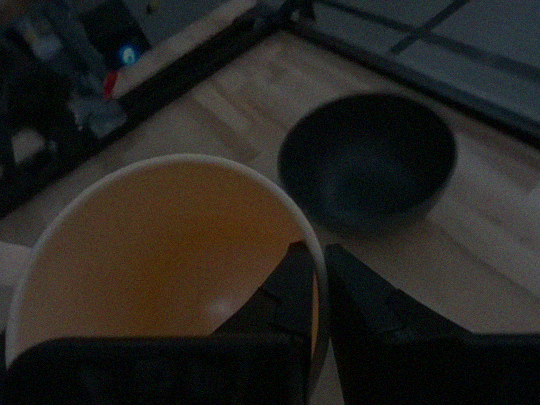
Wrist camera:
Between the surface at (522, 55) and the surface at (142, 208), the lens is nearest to the surface at (142, 208).
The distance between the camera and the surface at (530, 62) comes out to 1562 mm.
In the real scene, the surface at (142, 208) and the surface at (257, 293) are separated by 65 mm, point to point.
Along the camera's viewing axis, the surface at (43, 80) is 454 mm out.
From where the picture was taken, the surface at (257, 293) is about 73 mm away.
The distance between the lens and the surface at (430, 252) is 313 mm.
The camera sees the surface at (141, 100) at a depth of 576 mm.
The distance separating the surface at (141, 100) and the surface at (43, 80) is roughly 143 mm.
